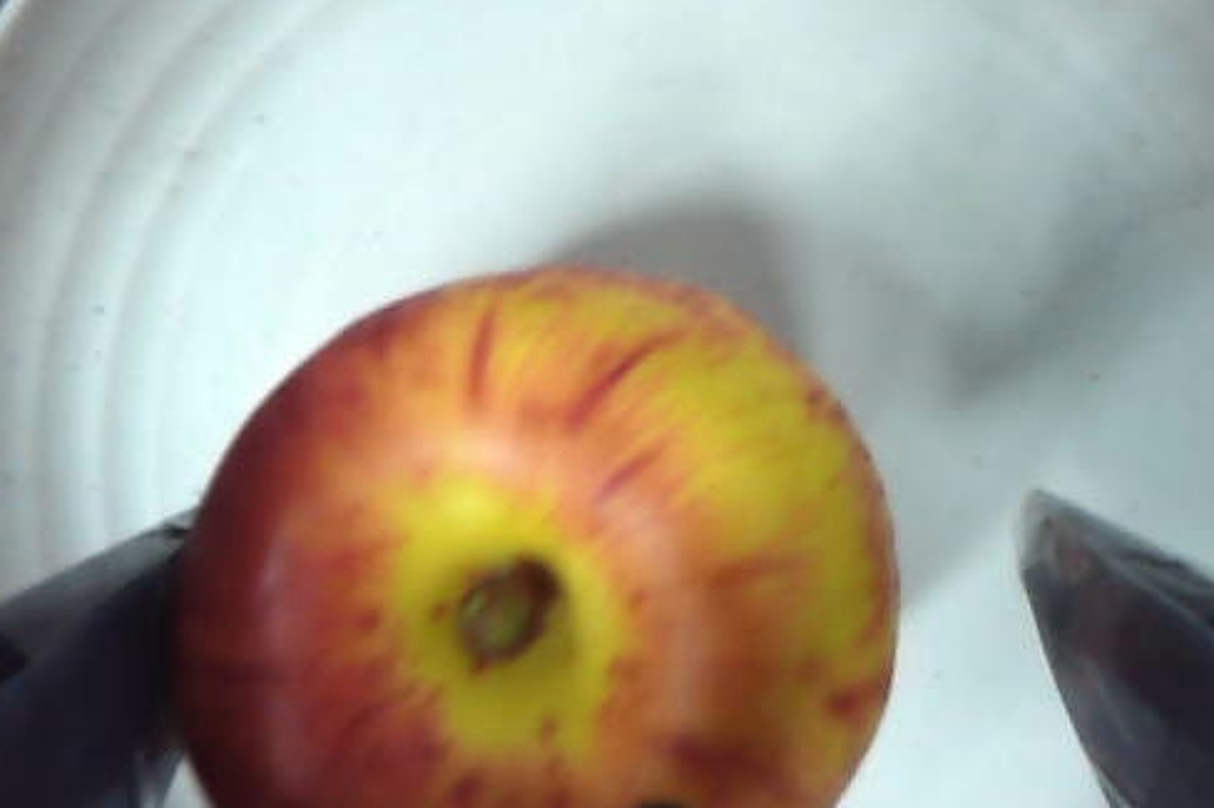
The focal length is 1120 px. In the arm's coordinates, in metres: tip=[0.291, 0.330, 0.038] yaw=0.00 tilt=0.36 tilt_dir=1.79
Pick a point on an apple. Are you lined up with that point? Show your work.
Apple: at (533, 587)
Spot straight below the gripper: (640, 524)
Error right in the image: about -0.006 m
Error up in the image: about 0.003 m
Image right, in the arm's axes = (cos(yaw), sin(yaw)) = (cos(0.00), sin(0.00)) = (1.000, 0.000)
Image up, in the arm's axes = (-sin(yaw), cos(yaw)) = (0.000, 1.000)
Move = error right * image right + error up * image up = -0.006 * (1.000, 0.000) + 0.003 * (0.000, 1.000) = (-0.006, 0.003) m
Goal = tip + move = (0.291, 0.330) + (-0.006, 0.003) = (0.285, 0.333) m
Length of the move = sqrt((-0.006)^2 + 0.003^2) = 0.007 m
Lined up (within 0.02 m)? 0.007 < 0.02, so yes
